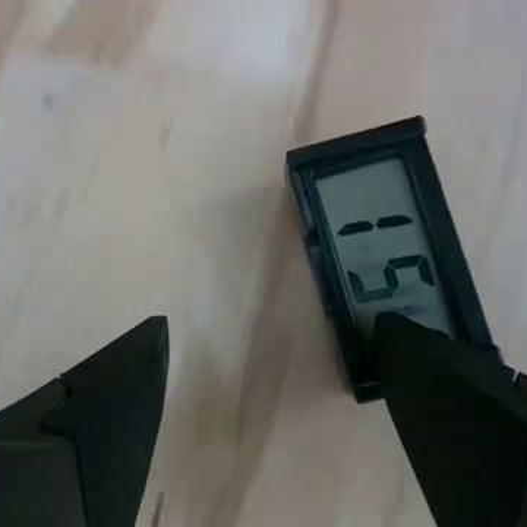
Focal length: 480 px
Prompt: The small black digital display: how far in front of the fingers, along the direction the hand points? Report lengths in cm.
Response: Measured along the approach axis, the fingertips are short of the small black digital display by 0.6 cm.

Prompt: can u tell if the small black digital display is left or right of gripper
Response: To reach the small black digital display, the hand has to go right.

